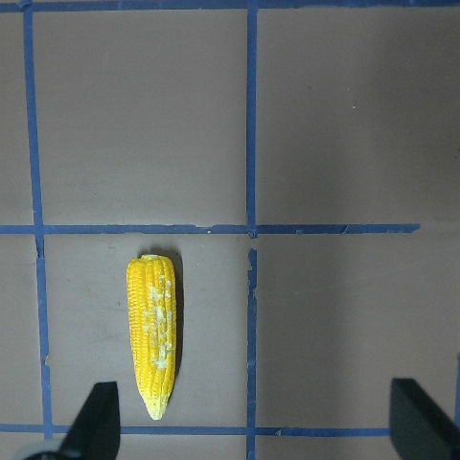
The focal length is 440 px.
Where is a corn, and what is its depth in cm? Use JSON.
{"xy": [150, 278], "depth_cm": 45.6}
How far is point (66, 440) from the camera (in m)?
0.11
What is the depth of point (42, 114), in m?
0.48
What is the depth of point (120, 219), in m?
0.50
